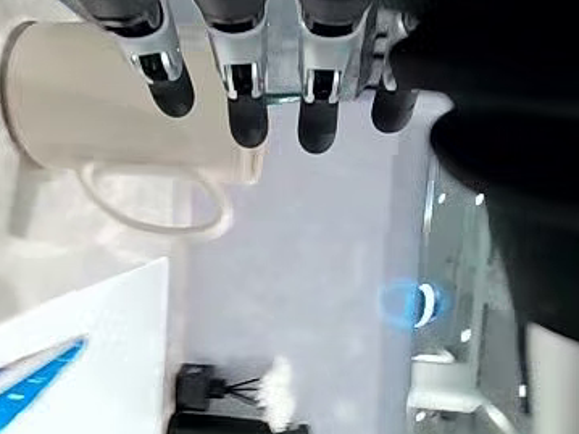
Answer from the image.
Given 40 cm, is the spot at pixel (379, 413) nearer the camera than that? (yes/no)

no

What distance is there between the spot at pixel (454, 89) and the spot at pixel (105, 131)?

23.4 cm

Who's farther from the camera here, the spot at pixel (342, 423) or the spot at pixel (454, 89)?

the spot at pixel (342, 423)

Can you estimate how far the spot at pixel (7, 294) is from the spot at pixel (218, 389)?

37.7 cm

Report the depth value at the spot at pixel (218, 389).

60.9 cm

